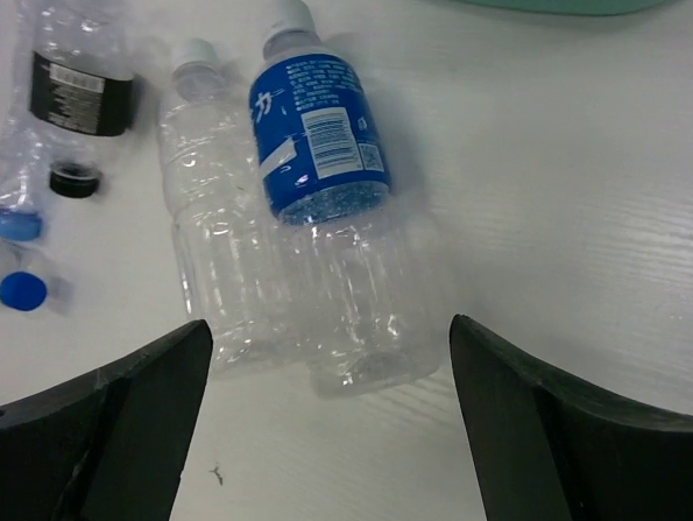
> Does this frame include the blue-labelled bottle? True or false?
True
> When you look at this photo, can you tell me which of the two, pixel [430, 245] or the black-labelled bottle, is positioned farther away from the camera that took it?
The black-labelled bottle
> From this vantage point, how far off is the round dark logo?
No round dark logo visible
